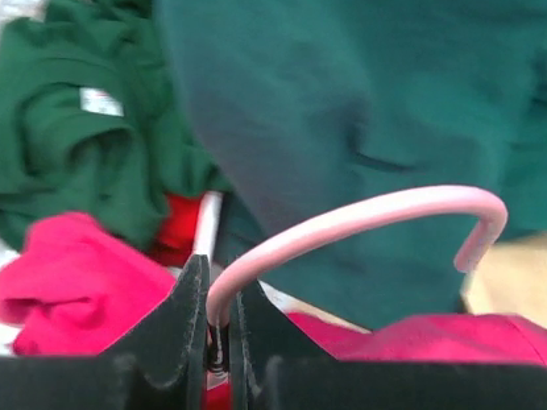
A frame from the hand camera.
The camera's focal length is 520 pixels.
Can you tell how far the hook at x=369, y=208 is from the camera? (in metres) 0.092
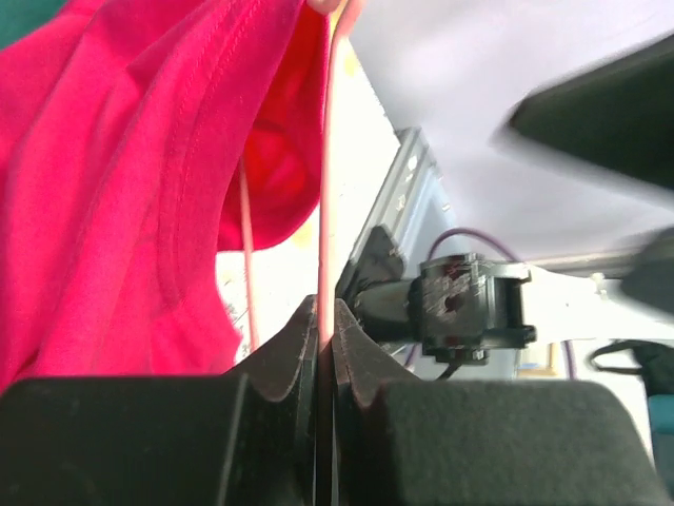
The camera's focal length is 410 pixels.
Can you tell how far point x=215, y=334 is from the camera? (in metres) 0.211
